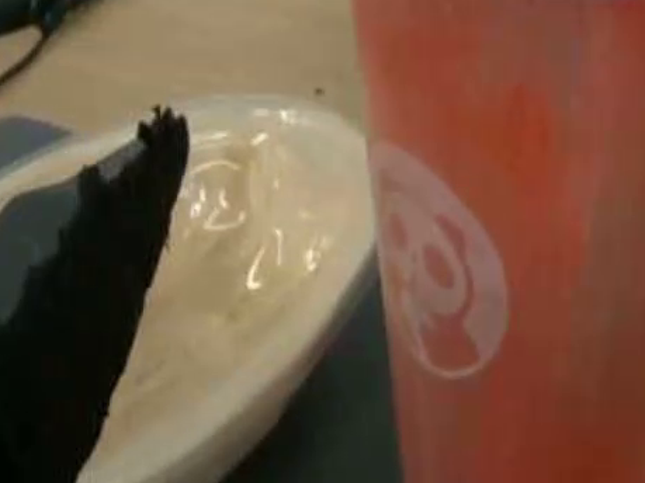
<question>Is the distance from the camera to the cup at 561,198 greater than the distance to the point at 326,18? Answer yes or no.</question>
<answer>No.</answer>
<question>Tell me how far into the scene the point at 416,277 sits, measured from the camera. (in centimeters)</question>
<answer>13.5 centimeters.</answer>
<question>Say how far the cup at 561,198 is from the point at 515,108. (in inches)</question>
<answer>0.6 inches.</answer>
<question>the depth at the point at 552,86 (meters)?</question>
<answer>0.098 meters.</answer>
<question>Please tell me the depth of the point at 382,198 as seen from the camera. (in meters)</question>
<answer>0.135 meters.</answer>
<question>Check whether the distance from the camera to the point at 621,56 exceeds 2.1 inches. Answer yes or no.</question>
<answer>Yes.</answer>
